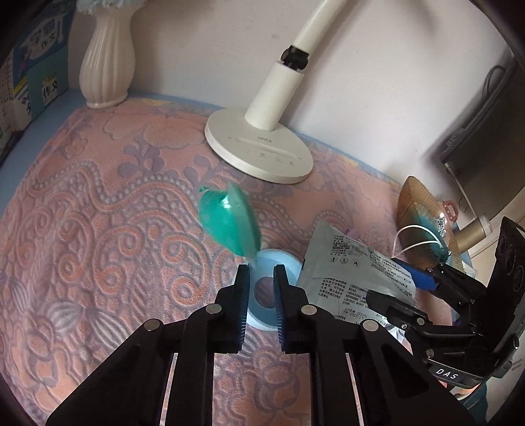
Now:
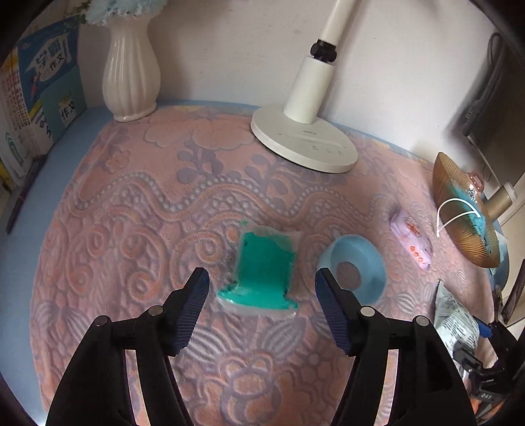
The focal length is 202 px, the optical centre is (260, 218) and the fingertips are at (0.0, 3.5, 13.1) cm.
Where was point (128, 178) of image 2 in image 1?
[78, 166]
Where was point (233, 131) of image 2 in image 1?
[184, 130]
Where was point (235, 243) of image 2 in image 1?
[154, 241]
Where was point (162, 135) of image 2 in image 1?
[119, 127]
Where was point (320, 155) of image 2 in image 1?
[267, 163]
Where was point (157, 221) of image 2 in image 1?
[92, 210]
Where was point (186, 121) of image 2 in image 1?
[144, 115]
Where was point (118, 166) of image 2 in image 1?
[74, 153]
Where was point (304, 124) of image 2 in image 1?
[263, 130]
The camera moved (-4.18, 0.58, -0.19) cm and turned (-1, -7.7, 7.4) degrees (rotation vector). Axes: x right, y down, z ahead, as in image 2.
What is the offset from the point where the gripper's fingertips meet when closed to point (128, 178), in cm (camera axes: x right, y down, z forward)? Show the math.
In image 1: (78, 166)
Lens distortion: too large to triangulate
Estimated depth ≈ 16.0 cm
Right of the camera ≈ -12.6 cm
Down from the camera ≈ -3.8 cm
From the fingertips = (right, down, depth) - fingertips = (-12.6, -3.8, 16.0) - (0.0, 3.5, 13.1) = (-12.6, -7.3, 2.9) cm
Would closing now pinch that exact spot? no
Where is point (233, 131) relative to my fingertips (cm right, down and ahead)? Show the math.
In image 1: (184, 130)
Lens distortion: too large to triangulate
Estimated depth ≈ 22.9 cm
Right of the camera ≈ -3.3 cm
Down from the camera ≈ -10.7 cm
From the fingertips = (right, down, depth) - fingertips = (-3.3, -10.7, 22.9) - (0.0, 3.5, 13.1) = (-3.3, -14.2, 9.8) cm
Would closing now pinch that exact spot? no
